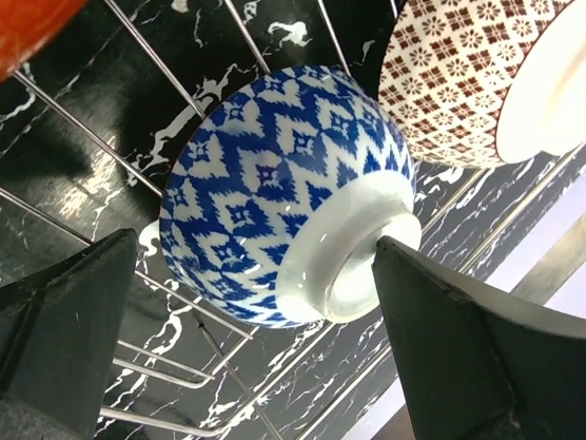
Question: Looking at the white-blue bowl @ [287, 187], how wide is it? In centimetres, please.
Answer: 7.5 centimetres

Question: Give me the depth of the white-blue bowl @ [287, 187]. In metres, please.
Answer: 0.134 metres

